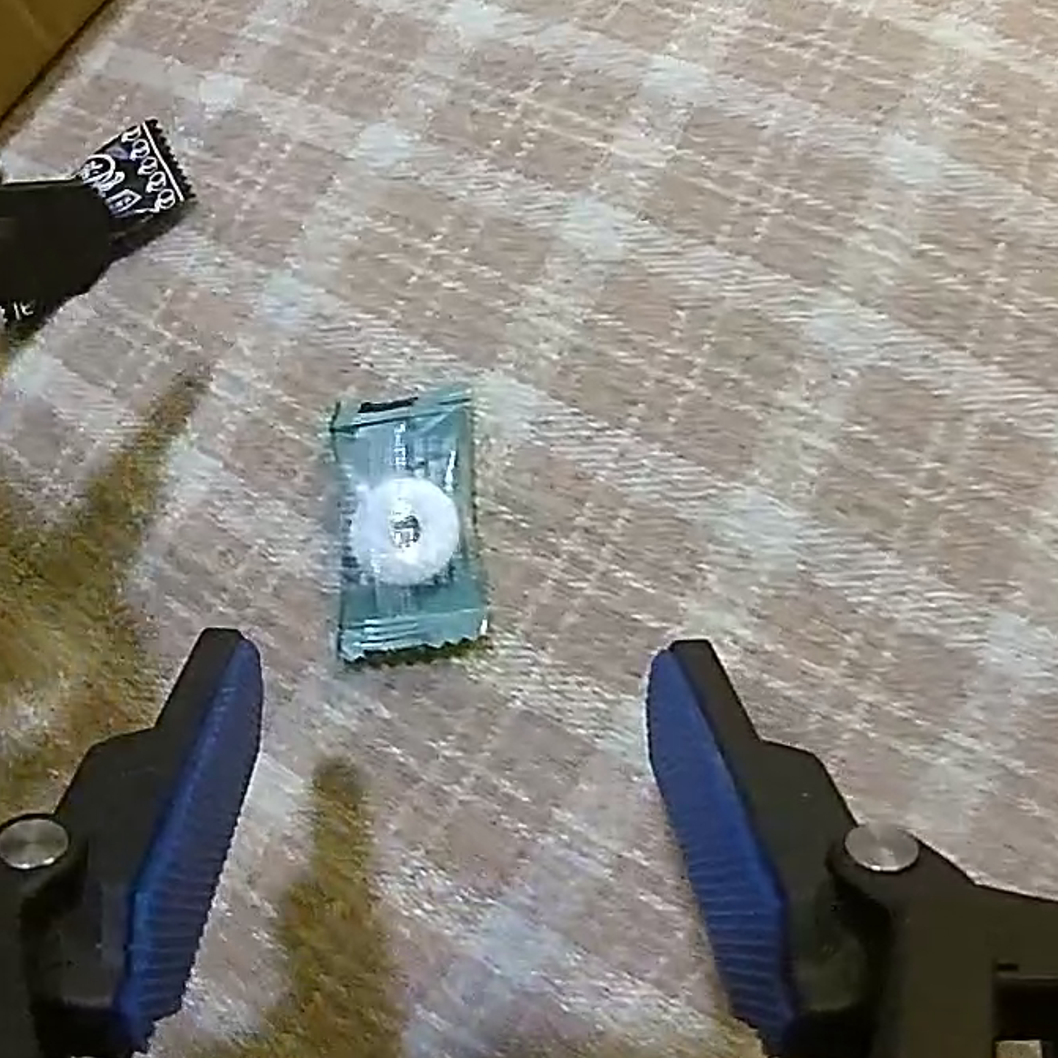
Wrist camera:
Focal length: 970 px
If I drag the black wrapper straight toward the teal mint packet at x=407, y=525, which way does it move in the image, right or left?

right

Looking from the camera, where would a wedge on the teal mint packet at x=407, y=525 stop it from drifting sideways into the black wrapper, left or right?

left

